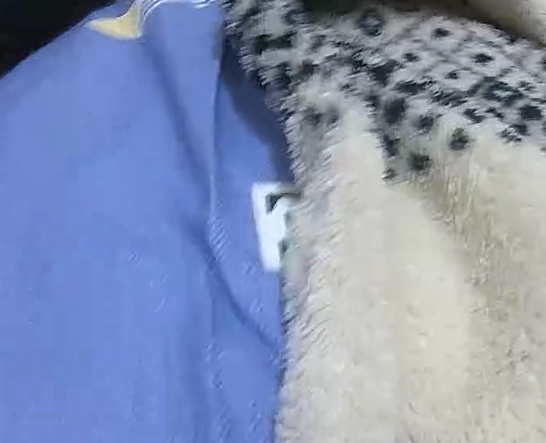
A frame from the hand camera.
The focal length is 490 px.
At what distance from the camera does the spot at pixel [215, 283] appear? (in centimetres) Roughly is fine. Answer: 14 centimetres
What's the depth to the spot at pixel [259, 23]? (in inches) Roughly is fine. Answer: 8 inches
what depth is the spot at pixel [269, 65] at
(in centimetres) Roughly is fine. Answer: 19 centimetres
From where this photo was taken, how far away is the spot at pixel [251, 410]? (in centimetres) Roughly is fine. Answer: 12 centimetres
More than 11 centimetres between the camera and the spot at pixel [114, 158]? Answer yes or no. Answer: yes
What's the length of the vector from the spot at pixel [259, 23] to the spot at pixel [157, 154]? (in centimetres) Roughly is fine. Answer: 7 centimetres
